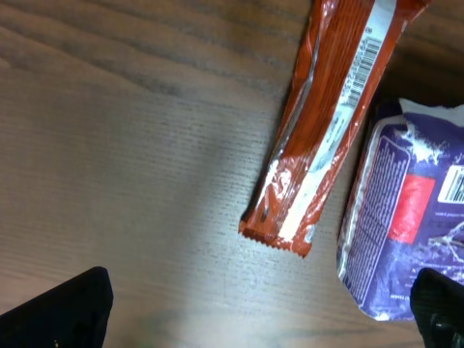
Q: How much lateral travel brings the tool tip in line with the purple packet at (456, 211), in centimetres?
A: Right: 9 centimetres
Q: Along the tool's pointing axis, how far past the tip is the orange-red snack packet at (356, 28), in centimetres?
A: 8 centimetres
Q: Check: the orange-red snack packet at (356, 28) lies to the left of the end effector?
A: No
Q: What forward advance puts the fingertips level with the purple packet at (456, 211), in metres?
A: 0.05 metres
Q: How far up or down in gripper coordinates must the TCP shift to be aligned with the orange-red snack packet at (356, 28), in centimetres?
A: Up: 7 centimetres
